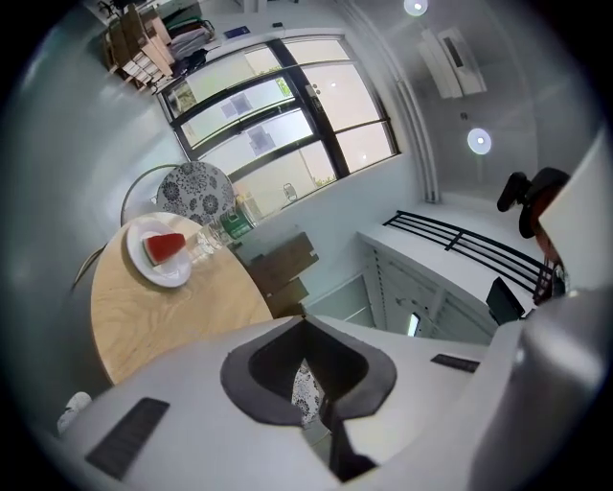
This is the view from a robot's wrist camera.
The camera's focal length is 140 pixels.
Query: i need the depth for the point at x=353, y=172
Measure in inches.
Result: Its depth is about 107.4 in.
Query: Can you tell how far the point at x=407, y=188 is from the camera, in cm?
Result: It's about 288.3 cm away.
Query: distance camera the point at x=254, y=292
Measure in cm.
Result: Roughly 55.2 cm.
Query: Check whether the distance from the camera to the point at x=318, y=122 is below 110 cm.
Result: nope
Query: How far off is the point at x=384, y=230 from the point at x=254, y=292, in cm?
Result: approx 273.2 cm
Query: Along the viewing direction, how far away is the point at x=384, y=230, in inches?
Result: Roughly 101.7 in from the viewpoint.
